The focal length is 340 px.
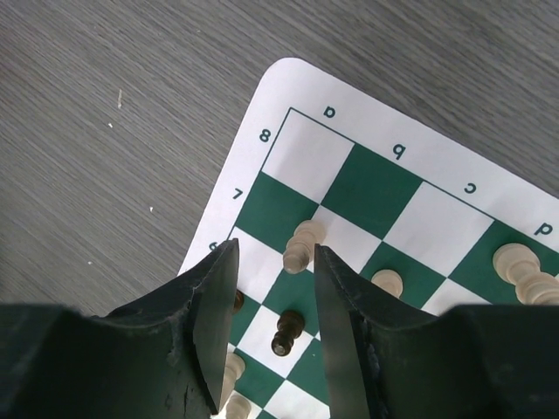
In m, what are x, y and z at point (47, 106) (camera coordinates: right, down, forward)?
(-0.147, -0.064, 0.213)

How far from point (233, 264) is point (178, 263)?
9.1cm

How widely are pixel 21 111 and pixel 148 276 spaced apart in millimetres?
135

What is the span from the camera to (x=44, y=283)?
0.261 metres

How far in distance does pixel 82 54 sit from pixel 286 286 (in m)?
0.180

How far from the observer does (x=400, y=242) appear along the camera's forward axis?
17.3 cm

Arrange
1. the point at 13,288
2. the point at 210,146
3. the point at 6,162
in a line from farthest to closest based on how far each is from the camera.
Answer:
the point at 13,288
the point at 6,162
the point at 210,146

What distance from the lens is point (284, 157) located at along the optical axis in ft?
0.586

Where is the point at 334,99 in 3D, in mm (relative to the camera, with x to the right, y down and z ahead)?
(25, -53, 164)

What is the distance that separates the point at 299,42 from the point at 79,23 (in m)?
0.128

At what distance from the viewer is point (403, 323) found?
0.066 m

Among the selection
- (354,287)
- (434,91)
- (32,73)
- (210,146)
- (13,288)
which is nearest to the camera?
(354,287)

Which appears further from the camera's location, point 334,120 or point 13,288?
point 13,288

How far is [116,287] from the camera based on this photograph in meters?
0.240

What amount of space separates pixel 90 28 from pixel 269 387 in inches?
9.57

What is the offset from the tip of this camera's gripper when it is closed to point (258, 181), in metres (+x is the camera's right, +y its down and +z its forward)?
(-0.010, -0.033, 0.037)

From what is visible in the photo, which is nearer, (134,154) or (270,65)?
(270,65)

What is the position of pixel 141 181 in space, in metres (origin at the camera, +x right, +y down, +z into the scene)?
(-0.086, -0.017, 0.209)

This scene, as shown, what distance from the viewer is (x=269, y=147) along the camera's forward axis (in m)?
0.179

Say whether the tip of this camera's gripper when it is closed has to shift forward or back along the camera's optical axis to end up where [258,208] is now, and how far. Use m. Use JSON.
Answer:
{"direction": "forward", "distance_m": 0.041}

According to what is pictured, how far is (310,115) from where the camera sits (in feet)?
0.554

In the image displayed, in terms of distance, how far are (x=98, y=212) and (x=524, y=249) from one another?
0.798ft

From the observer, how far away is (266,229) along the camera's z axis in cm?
19.3

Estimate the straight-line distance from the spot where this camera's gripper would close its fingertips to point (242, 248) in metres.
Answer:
0.055

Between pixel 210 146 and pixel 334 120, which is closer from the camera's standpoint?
pixel 334 120

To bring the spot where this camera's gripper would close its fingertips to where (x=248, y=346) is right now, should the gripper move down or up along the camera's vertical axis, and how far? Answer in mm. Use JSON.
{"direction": "down", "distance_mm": 71}

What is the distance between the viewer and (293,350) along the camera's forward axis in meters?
0.210
